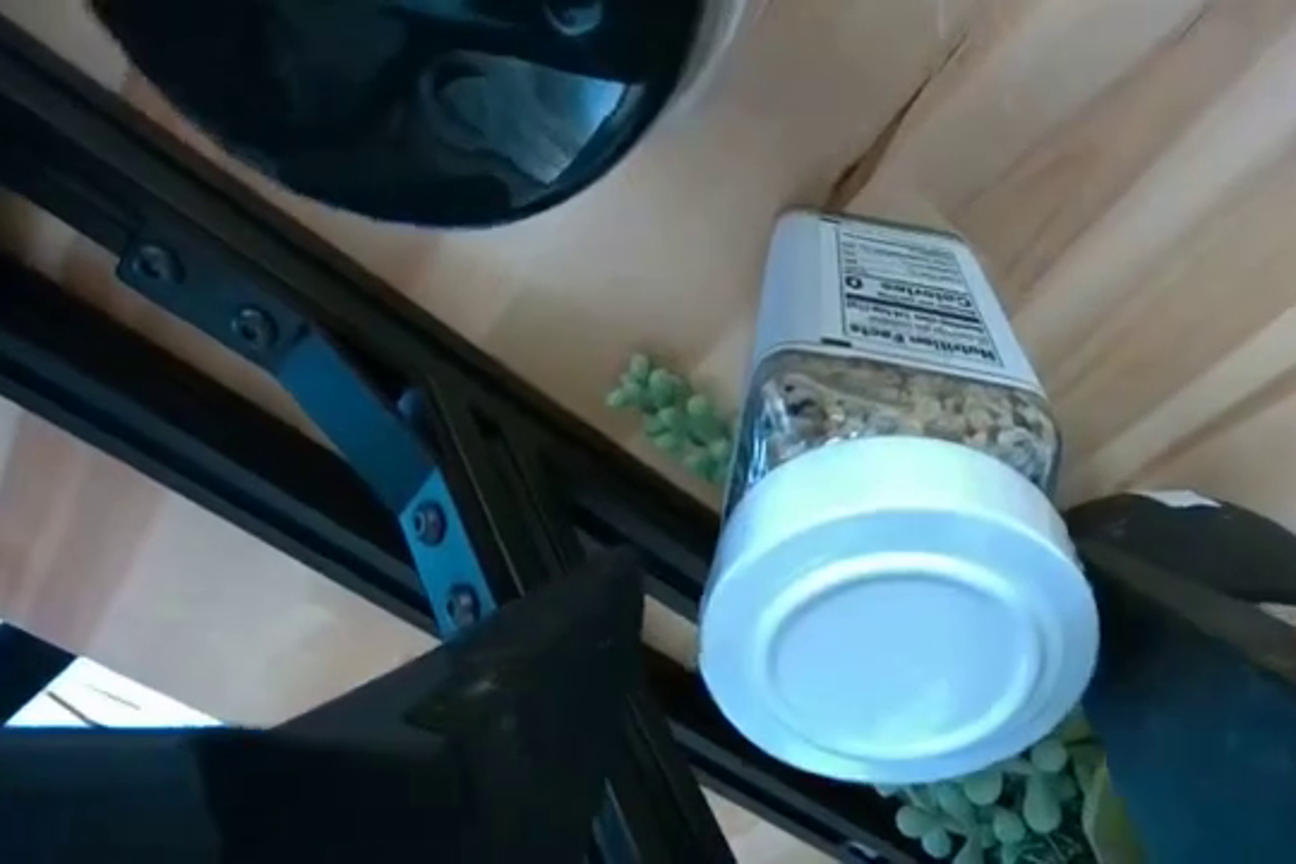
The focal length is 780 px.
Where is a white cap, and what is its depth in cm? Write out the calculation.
Pixel: (896, 658)
Endpoints: (702, 609), (1095, 609)
Size in pixels = 1095 - 702 = 393 px
Physical size ≈ 4.3 cm
Distance from the camera = focal length * physical size / size in pixels = 780 * 4.3 / 393 = 8.5 cm
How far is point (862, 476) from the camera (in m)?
0.082
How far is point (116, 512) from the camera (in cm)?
23.0
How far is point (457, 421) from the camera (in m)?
0.169
